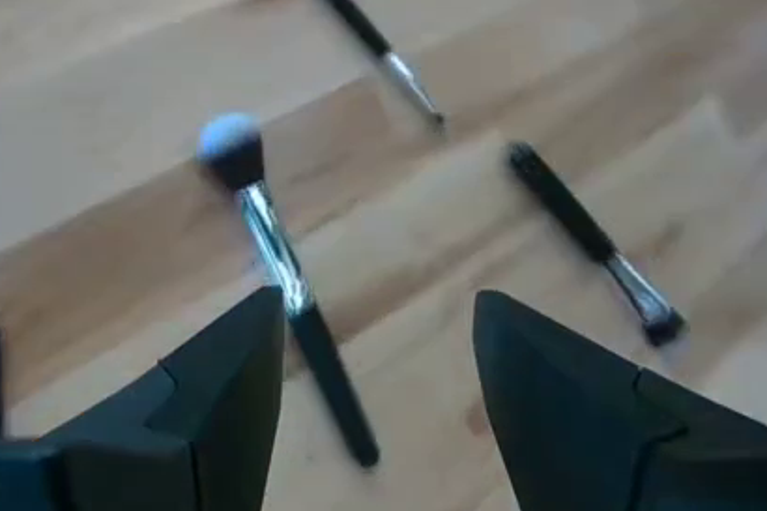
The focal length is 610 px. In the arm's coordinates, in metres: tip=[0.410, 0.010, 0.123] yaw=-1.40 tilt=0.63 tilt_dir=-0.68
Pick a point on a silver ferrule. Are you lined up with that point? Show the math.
Silver ferrule: at (266, 229)
Spot straight below the gripper: (209, 286)
Offset right in the image ≈ 0.019 m
Offset up in the image ≈ 0.019 m
Image right, in the arm's axes = (cos(yaw), sin(yaw)) = (cos(-1.40), sin(-1.40)) = (0.170, -0.985)
Image up, in the arm's axes = (-sin(yaw), cos(yaw)) = (0.985, 0.170)
Move = offset right · image right + offset up · image up = 0.019 · (0.170, -0.985) + 0.019 · (0.985, 0.170) = (0.022, -0.015) m
Target = tip + move = (0.410, 0.010) + (0.022, -0.015) = (0.432, -0.005) m
Distance to move = √(0.022² + (-0.015)²) = 0.027 m
Lined up (within 0.02 m)? 0.027 ≥ 0.02, so no
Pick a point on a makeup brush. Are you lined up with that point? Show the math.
Makeup brush: at (661, 319)
Spot straight below the gripper: (209, 286)
Offset right in the image ≈ 0.226 m
Offset up in the image ≈ -0.023 m
Image right, in the arm's axes = (cos(yaw), sin(yaw)) = (cos(-1.40), sin(-1.40)) = (0.170, -0.985)
Image up, in the arm's axes = (-sin(yaw), cos(yaw)) = (0.985, 0.170)
Move = offset right · image right + offset up · image up = 0.226 · (0.170, -0.985) + (-0.023) · (0.985, 0.170) = (0.016, -0.227) m
Target = tip + move = (0.410, 0.010) + (0.016, -0.227) = (0.426, -0.217) m
Distance to move = √(0.016² + (-0.227)²) = 0.228 m
Lined up (within 0.02 m)? 0.228 ≥ 0.02, so no
